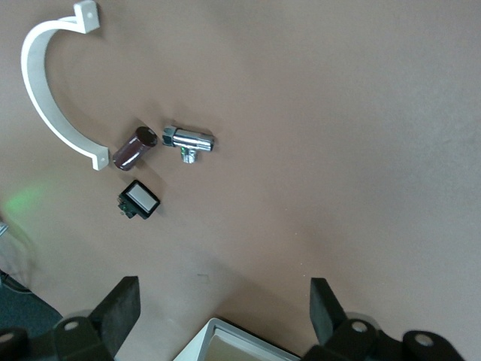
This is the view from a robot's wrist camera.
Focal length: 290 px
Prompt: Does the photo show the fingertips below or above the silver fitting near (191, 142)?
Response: Below.

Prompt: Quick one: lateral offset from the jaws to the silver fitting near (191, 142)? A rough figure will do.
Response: Left by 5 centimeters.

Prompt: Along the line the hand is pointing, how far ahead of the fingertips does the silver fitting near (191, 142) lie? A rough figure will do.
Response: 18 centimeters.

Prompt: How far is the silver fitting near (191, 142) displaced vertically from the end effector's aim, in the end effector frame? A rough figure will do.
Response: Up by 9 centimeters.

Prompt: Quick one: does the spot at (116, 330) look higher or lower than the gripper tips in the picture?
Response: Lower.

